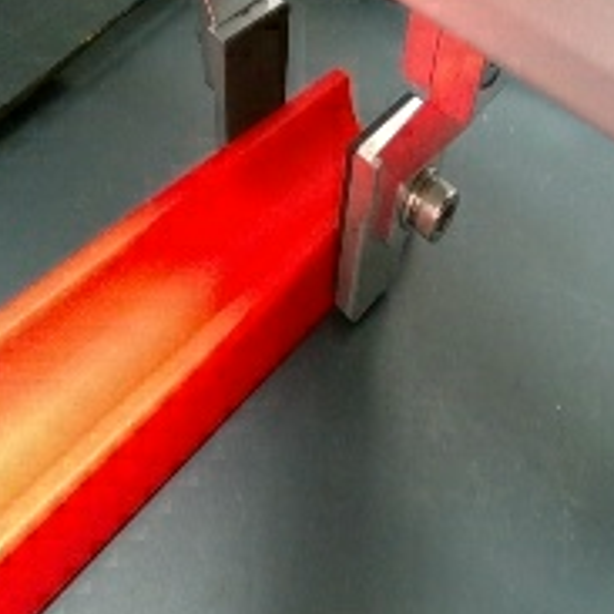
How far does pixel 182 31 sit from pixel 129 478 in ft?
0.507

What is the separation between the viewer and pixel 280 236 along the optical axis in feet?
0.476

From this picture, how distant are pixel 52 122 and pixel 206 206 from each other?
0.259 feet

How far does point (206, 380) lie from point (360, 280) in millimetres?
45

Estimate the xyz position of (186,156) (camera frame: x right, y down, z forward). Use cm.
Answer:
(-4.0, -3.8, 17.4)

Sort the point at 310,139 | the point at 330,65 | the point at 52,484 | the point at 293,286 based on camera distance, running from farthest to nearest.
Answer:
the point at 330,65
the point at 310,139
the point at 293,286
the point at 52,484

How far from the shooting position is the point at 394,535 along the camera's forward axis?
0.113 meters

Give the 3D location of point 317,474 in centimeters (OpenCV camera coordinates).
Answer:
(0.2, 2.9, 11.9)

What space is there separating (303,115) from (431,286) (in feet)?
0.182

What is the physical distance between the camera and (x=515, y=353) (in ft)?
0.466

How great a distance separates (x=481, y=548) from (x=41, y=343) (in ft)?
0.331

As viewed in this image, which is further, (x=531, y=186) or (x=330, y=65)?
(x=330, y=65)

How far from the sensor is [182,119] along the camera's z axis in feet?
0.605

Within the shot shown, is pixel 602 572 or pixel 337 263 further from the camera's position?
pixel 337 263

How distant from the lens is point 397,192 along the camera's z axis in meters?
0.128

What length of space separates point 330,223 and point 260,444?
48 mm

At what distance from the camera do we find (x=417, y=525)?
0.115 m

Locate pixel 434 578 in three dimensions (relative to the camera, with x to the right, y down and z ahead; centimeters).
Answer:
(2.6, 4.2, 10.9)

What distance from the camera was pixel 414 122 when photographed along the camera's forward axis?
12.5cm

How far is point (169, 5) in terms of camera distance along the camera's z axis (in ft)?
0.740

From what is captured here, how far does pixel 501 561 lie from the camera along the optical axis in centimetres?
11.2

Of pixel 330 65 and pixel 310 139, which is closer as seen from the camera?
pixel 310 139

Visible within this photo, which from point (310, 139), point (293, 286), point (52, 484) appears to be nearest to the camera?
point (52, 484)
